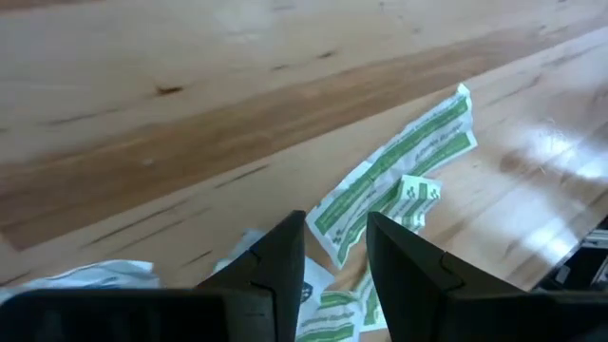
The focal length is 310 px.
I want to know how far the green-and-white strip sachet near (399, 171) is from the camera. Use centimetres. Round it.
12 centimeters

How much distance lies between the green-and-white strip sachet near (399, 171) and point (265, 136), point to point (centimetres)? Round it.
6 centimeters

Between point (140, 227) and point (250, 21), what's the distance (centimetres)? Round it.
5 centimeters

Distance of point (140, 227) from camera < 5 centimeters?
No

How far does point (350, 157) sit from point (246, 198) (centimetres)? Round it.
4 centimeters

Camera-to-point (350, 157) range (centimetres)? Round it.
10 centimeters

Which of point (364, 304) and point (246, 198) is the camera farther from?
Point (364, 304)

